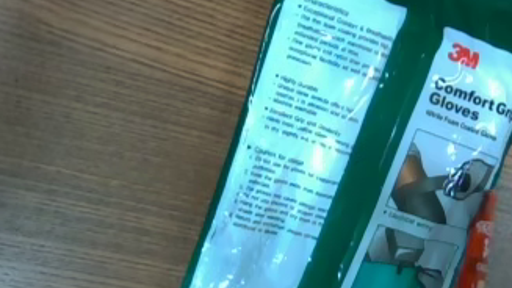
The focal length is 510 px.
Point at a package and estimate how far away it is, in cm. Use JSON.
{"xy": [417, 14], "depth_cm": 22.4}
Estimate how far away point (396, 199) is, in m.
0.237
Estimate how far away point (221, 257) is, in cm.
23.4
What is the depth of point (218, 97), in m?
0.234
